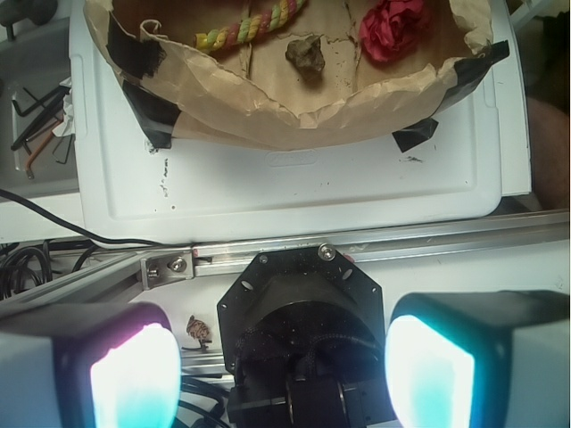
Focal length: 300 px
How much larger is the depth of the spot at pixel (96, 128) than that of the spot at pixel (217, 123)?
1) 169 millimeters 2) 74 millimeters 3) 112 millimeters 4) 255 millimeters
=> 3)
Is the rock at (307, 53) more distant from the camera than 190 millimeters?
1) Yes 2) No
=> 1)
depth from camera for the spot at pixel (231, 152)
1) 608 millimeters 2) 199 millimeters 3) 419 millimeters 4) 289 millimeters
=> 4)
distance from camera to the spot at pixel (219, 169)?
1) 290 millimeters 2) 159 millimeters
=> 1)
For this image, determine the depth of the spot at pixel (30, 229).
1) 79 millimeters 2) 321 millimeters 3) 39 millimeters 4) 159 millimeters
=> 2)
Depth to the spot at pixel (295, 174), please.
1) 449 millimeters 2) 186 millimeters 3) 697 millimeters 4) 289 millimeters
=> 4)
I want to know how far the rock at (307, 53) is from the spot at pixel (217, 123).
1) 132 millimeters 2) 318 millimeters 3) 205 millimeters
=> 1)
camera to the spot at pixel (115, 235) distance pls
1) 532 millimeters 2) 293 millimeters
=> 2)
